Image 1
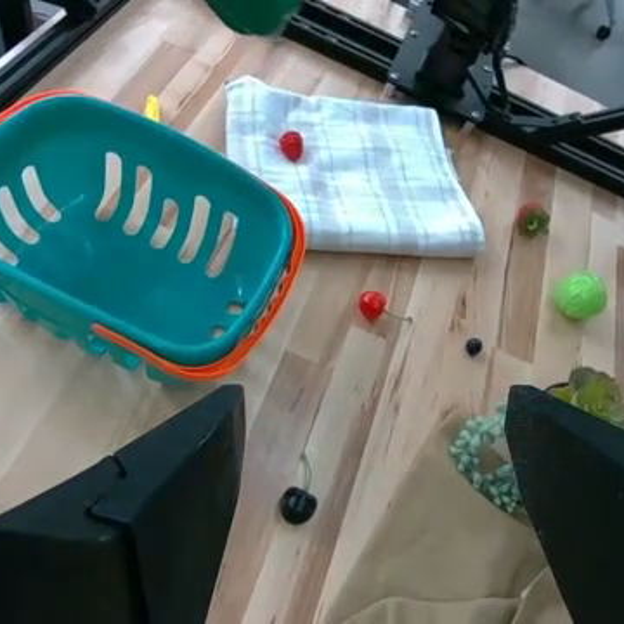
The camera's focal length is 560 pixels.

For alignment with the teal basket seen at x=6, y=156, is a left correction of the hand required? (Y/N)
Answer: Y
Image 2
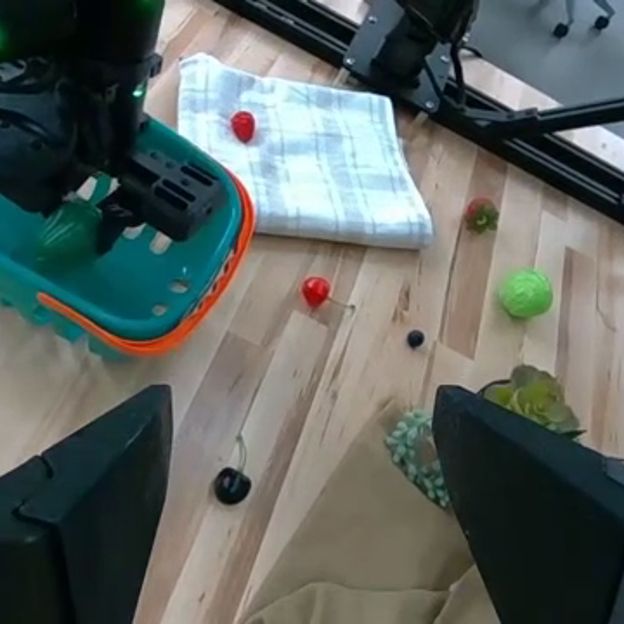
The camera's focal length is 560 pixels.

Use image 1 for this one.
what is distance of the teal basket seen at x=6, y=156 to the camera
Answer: 39.6 cm.
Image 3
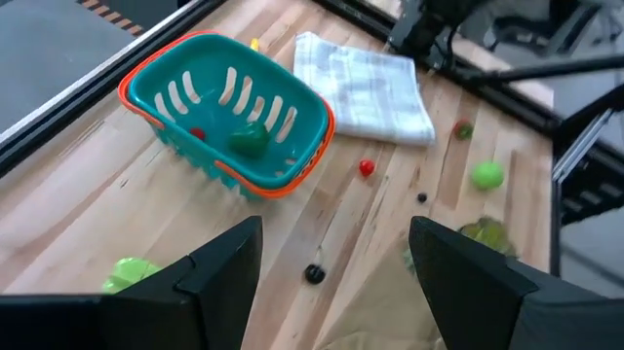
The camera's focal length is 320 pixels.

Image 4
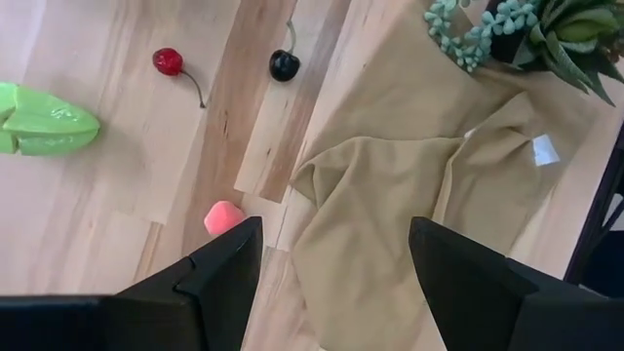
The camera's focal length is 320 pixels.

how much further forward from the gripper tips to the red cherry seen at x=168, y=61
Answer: Around 16.8 cm forward.
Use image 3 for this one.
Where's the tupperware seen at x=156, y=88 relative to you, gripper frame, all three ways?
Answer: To get to the tupperware seen at x=156, y=88: 21.1 cm left, 2.7 cm up and 31.5 cm forward.
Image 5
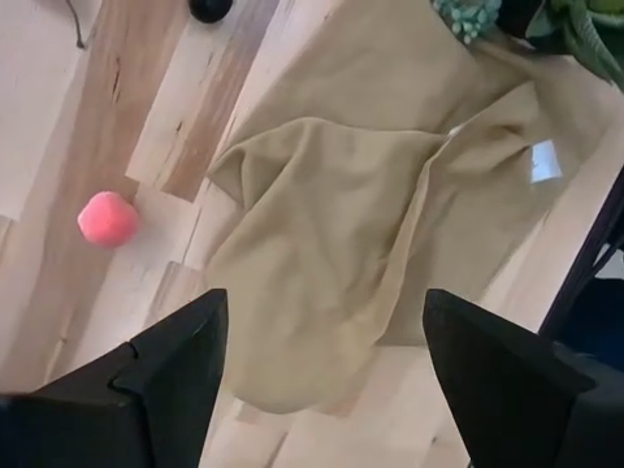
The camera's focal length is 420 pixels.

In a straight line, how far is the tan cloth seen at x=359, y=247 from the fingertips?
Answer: 17.6 cm away.
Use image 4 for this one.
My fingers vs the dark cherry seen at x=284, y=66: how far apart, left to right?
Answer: Best guess: 3.5 cm left.
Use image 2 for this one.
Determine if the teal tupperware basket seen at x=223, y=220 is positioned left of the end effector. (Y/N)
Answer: Y
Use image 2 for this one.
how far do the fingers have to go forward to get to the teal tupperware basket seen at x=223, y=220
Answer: 31.6 cm in the pointing direction.
